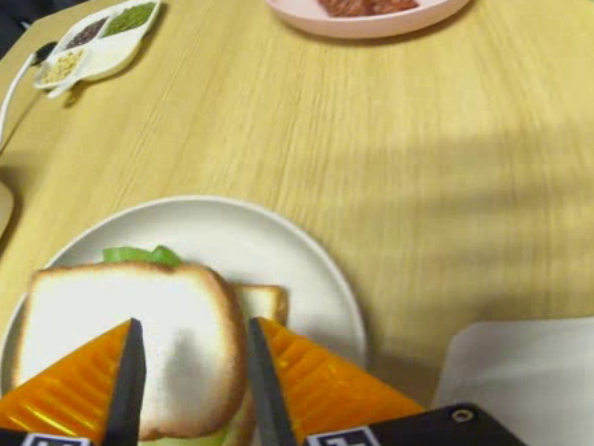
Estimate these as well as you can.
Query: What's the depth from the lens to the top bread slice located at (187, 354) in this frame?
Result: 16.9 centimetres
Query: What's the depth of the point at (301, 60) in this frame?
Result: 32.0 centimetres
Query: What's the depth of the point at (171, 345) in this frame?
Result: 17.1 centimetres
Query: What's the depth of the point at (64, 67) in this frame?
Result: 41.4 centimetres
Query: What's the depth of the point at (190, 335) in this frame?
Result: 17.2 centimetres
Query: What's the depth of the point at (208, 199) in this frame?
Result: 23.2 centimetres
